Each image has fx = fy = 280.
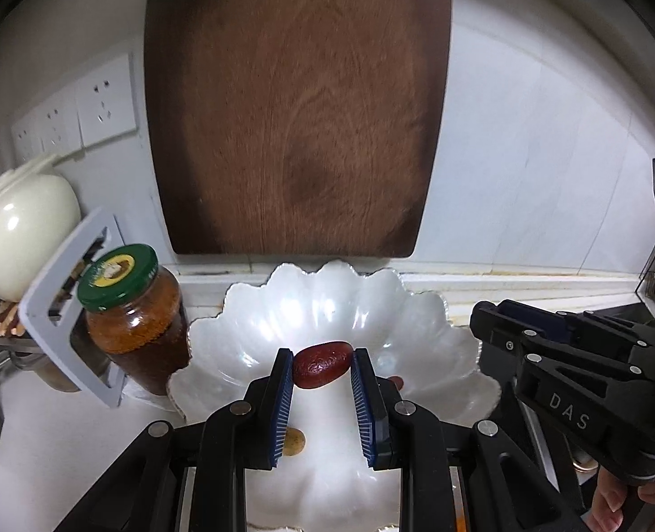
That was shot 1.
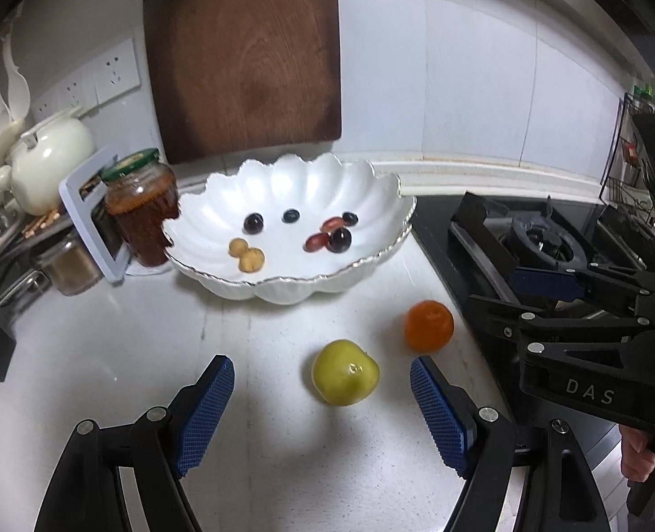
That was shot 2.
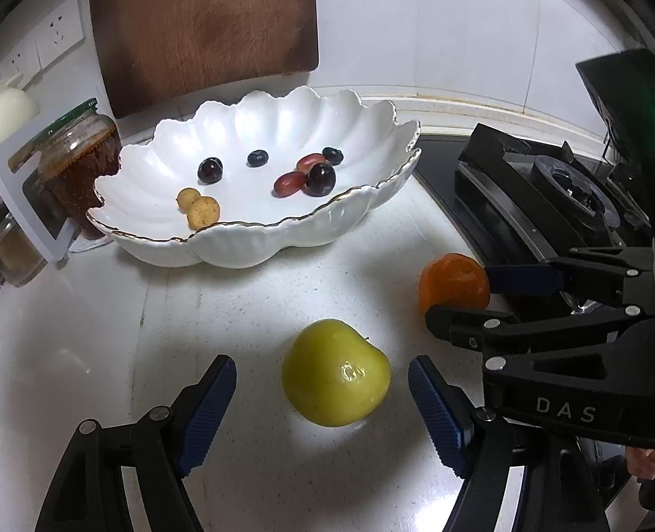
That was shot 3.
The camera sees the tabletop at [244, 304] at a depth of 17.2cm.
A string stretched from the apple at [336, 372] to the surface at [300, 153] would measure 25.4cm.
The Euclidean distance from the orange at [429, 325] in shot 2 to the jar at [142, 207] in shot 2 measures 32.6cm.
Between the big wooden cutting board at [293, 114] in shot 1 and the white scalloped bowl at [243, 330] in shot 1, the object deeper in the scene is the white scalloped bowl.
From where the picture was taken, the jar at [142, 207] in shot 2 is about 26.5cm away.
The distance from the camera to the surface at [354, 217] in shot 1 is 26.4cm.
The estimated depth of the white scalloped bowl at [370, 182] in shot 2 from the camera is 36.5cm.
